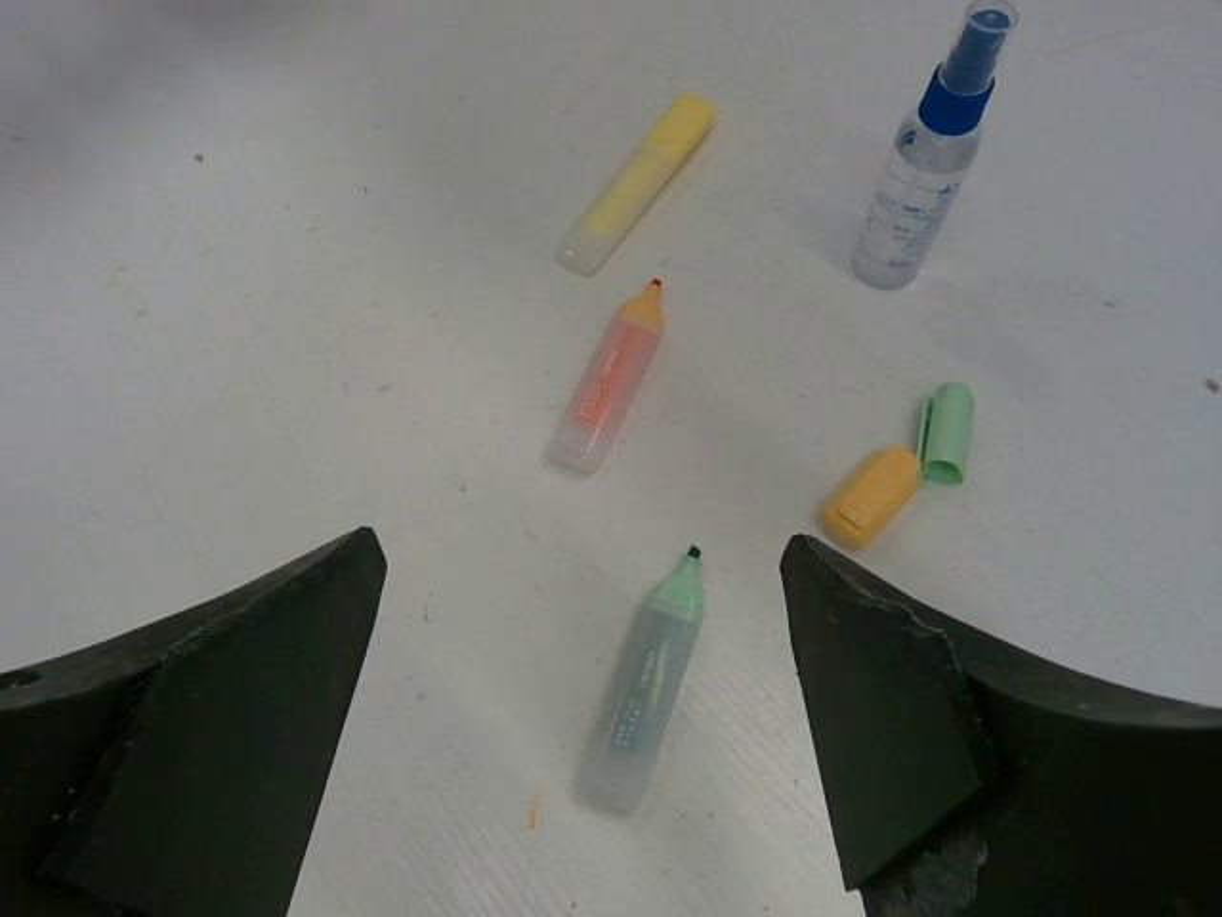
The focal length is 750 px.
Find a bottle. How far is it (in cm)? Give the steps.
Location: (930, 157)
Endpoints: (899, 126), (973, 158)
Size in pixels = √((973 - 899)² + (158 - 126)²) = 81 px
Physical size ≈ 3.1 cm
Distance = focal length · physical size / size in pixels = 750 · 3.1 / 81 = 28.7 cm
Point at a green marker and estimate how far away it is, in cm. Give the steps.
Location: (663, 635)
Endpoints: (608, 807), (692, 547)
Size in pixels = √((692 - 608)² + (807 - 547)²) = 273 px
Physical size ≈ 10.4 cm
Distance = focal length · physical size / size in pixels = 750 · 10.4 / 273 = 28.6 cm
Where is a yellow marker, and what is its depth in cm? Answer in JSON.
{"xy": [676, 134], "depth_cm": 38.4}
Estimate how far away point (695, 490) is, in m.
0.324
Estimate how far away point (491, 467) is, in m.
0.335
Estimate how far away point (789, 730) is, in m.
0.284
